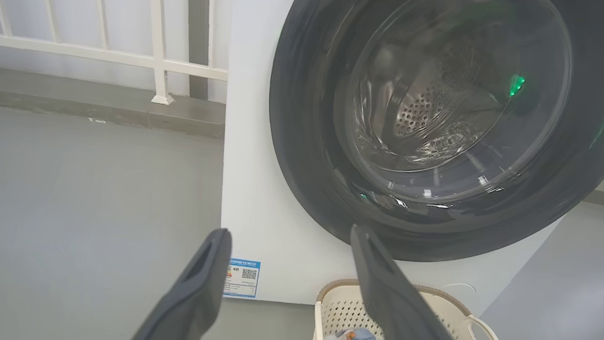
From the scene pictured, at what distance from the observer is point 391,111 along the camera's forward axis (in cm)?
45.9

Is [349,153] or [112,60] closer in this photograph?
[349,153]

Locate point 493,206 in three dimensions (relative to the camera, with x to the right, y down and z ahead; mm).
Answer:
(297, 57, 464)

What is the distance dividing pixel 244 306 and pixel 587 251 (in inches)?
49.35

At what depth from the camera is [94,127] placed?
116.6 cm

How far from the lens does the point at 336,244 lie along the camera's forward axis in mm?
528

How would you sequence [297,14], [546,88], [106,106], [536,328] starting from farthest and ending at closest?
[106,106], [536,328], [546,88], [297,14]

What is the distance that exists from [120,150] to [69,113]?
0.340m

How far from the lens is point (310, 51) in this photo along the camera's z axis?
0.359 metres

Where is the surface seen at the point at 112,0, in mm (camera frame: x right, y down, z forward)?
(-670, -598, 1118)

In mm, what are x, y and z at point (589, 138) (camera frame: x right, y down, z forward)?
(389, -43, 406)

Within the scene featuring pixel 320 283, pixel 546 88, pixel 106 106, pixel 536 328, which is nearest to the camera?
pixel 546 88

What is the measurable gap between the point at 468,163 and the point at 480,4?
23.2 centimetres

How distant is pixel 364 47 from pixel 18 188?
951 mm

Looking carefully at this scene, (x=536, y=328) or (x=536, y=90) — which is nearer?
(x=536, y=90)

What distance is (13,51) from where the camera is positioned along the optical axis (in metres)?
1.227

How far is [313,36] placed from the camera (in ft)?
1.155

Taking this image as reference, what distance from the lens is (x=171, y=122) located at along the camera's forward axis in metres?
1.204

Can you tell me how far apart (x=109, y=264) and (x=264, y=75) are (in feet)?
1.804

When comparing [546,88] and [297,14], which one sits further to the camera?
[546,88]

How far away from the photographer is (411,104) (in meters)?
0.456

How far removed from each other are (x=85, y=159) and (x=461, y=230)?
108.1 cm

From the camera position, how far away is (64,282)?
579 millimetres
